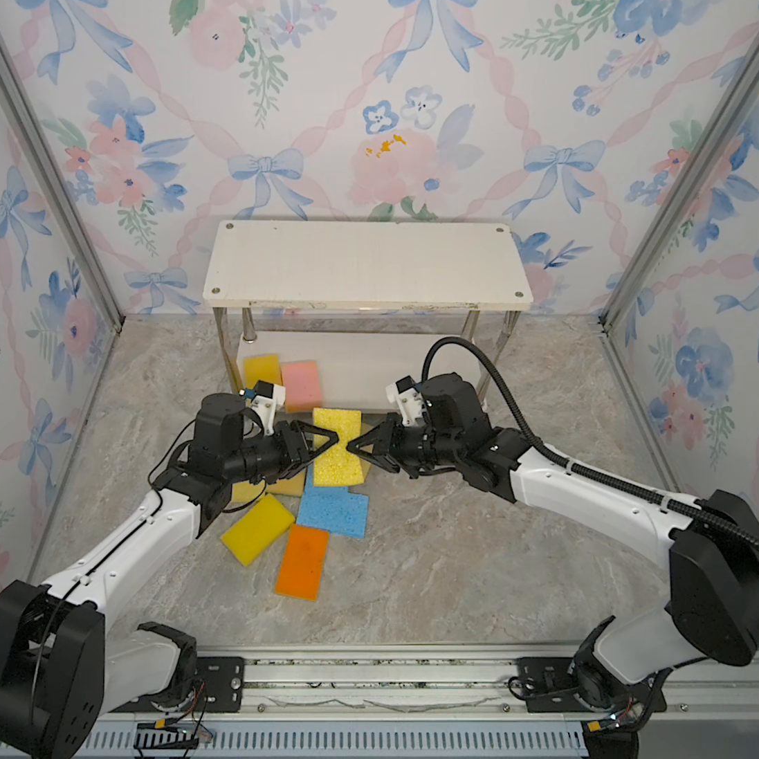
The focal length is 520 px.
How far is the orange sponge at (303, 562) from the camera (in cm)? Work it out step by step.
Physical size: about 11.9 cm
Edges: (296, 599), (310, 525)
Size in pixels = sqrt((310 - 296)^2 + (599 - 525)^2) = 75 px
Depth = focal length * physical size / size in pixels = 520 * 11.9 / 75 = 82.5 cm
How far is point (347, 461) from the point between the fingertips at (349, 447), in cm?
2.5
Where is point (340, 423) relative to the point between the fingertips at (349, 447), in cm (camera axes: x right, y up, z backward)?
-1.5, 3.6, -1.1
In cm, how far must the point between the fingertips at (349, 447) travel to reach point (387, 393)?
10.3
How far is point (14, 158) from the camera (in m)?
0.89
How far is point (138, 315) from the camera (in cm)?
126.3
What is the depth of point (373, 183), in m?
1.01
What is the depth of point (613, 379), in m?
1.13
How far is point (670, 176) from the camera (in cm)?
99.3
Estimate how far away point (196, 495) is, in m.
0.60
